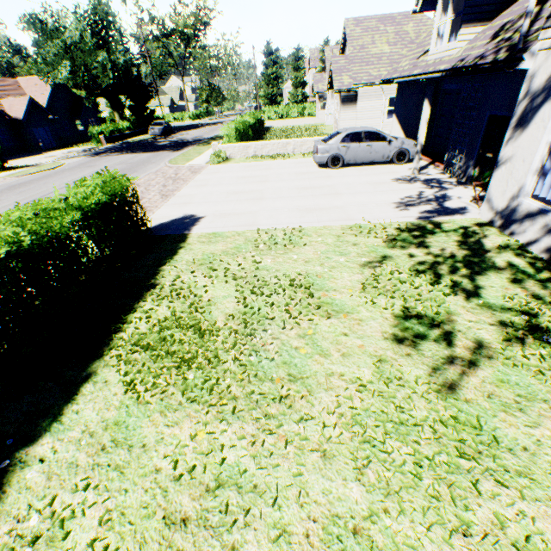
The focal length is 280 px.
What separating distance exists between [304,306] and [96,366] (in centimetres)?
336

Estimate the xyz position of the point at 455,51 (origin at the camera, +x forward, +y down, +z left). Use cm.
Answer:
(855, -696, -560)

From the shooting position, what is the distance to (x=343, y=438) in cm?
299

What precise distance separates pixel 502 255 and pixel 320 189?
252 inches

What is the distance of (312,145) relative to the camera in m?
17.4

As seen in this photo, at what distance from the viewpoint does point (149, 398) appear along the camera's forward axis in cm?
360

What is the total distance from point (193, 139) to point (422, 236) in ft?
98.2

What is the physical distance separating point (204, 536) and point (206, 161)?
18075mm

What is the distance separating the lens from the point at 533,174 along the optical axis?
5781 millimetres

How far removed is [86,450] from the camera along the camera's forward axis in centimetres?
310

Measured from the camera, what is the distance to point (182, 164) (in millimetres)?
16938

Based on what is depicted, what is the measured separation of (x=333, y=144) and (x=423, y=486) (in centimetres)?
1301

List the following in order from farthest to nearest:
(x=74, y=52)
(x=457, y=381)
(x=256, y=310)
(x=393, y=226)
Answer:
(x=74, y=52)
(x=393, y=226)
(x=256, y=310)
(x=457, y=381)

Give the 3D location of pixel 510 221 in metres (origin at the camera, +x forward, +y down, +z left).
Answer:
(6.38, -1.25, -5.46)

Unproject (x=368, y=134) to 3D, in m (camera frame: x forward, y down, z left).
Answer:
(12.53, -6.40, -4.25)

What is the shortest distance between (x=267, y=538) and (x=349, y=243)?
5.71 meters

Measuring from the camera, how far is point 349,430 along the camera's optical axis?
302 centimetres

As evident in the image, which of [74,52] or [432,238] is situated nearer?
[432,238]

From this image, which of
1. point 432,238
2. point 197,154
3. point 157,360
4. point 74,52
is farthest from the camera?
point 74,52

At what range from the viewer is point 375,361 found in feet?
12.5

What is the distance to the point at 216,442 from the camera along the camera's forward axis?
306cm

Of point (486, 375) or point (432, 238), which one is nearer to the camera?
point (486, 375)

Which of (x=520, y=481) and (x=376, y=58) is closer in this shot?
(x=520, y=481)
